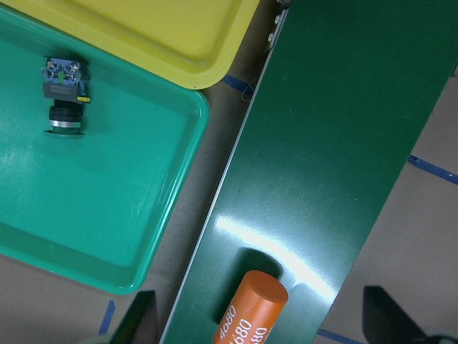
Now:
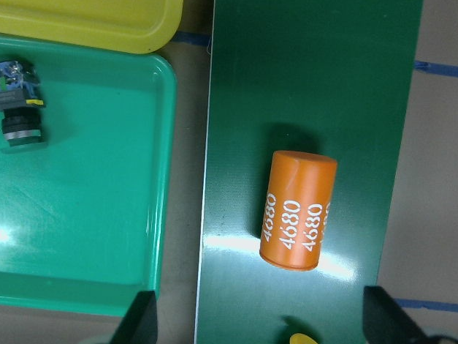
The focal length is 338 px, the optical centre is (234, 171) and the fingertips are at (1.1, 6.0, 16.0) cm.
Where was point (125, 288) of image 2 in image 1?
[115, 268]
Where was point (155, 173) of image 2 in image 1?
[169, 184]
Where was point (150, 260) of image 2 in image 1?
[143, 251]
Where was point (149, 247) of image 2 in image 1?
[146, 241]
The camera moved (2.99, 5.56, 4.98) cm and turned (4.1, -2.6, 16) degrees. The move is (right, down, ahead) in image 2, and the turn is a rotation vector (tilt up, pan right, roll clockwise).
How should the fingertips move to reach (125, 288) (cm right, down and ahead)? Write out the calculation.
In image 1: (115, 268)
Lens distortion: small
Corrected for the turn = (115, 268) rotated by (-4.1, 2.6, -16) degrees = (164, 321)
Shift in x = 164 − 125 = 39 px
Pixels from centre = 164 − 234 = -70 px
Depth = (focal length × move right − pixels from centre × move ahead) / shift = (338 × 2.99 − (-70) × 4.98) / 39 = (1010.62 − (-348.6)) / 39 = 1359.22 / 39 = 34.9 cm
Right of the camera = (x − centre x) × depth / focal length = (125 − 234) × 34.9 / 338 = -11.3 cm
Down from the camera = (y − centre y) × depth / focal length = (288 − 171) × 34.9 / 338 = 12.1 cm
Offset = (right, down, depth) − fingertips = (-11.3, 12.1, 34.9) − (1.1, 6.0, 16.0) = (-12.4, 6.1, 18.9) cm
If I closed now, would that point be between the fingertips? no
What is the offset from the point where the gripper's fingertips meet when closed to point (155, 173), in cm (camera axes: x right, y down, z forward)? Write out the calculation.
In image 1: (169, 184)
Lens distortion: small
Corrected for the turn = (169, 184) rotated by (-4.1, 2.6, -16) degrees = (194, 223)
Shift in y = 223 − 173 = 50 px
Pixels from centre = 223 − 171 = 52 px
Depth = (focal length × move down − pixels from centre × move ahead) / shift = (338 × 5.56 − 52 × 4.98) / 50 = (1879.28 − 258.96) / 50 = 1620.32 / 50 = 32.4 cm
Right of the camera = (x − centre x) × depth / focal length = (155 − 234) × 32.4 / 338 = -7.6 cm
Down from the camera = (y − centre y) × depth / focal length = (173 − 171) × 32.4 / 338 = 0.2 cm
Offset = (right, down, depth) − fingertips = (-7.6, 0.2, 32.4) − (1.1, 6.0, 16.0) = (-8.7, -5.8, 16.4) cm
If I closed now, would that point be between the fingertips? no
